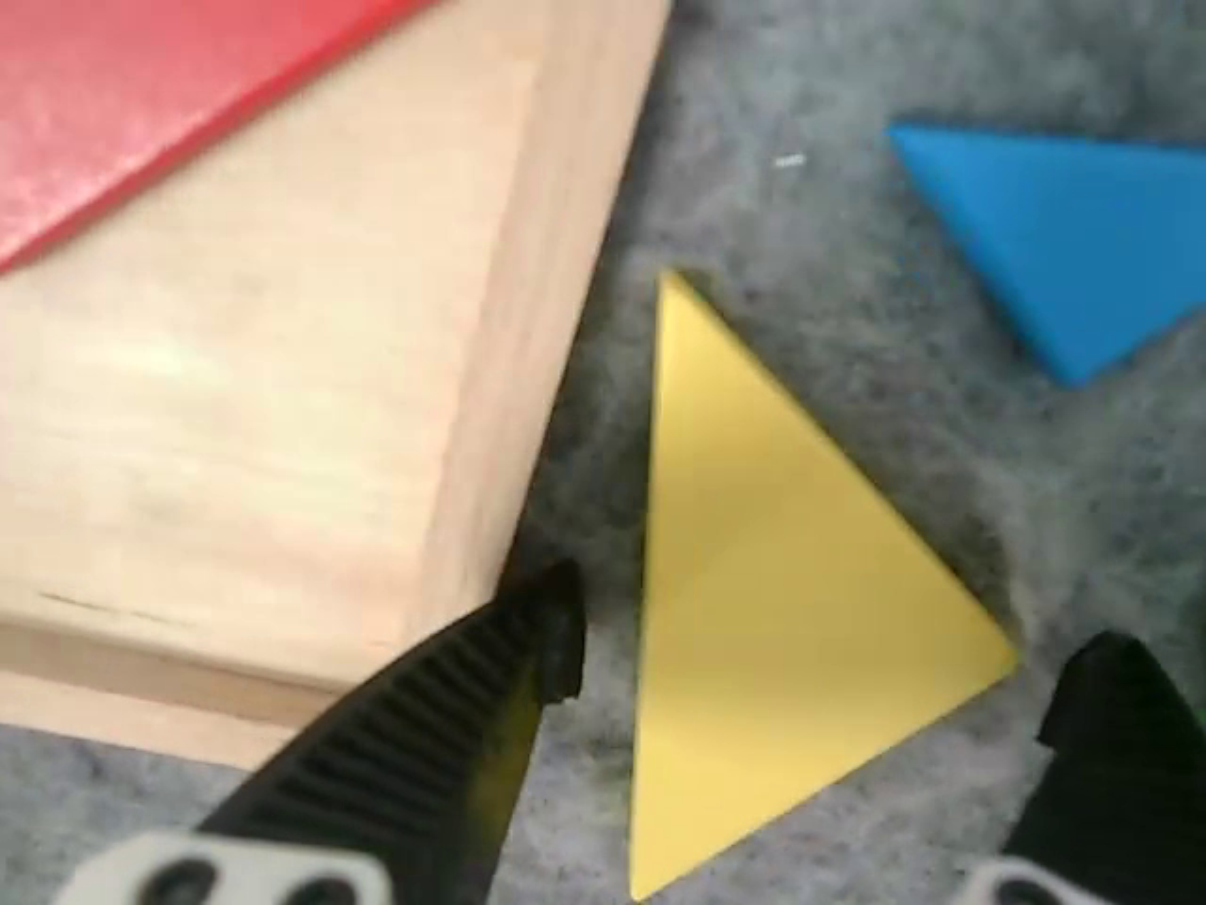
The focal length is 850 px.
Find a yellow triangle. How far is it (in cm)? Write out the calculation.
Position in the image: (775, 602)
Edges: (643, 586), (980, 603)
Size in pixels = √((980 − 643)² + (603 − 586)²) = 337 px
Real size ≈ 4.2 cm
Depth = focal length × real size ÷ size in pixels = 850 × 4.2 ÷ 337 = 10.6 cm
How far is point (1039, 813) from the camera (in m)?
0.080
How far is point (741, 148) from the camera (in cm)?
9.1
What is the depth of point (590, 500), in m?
0.110
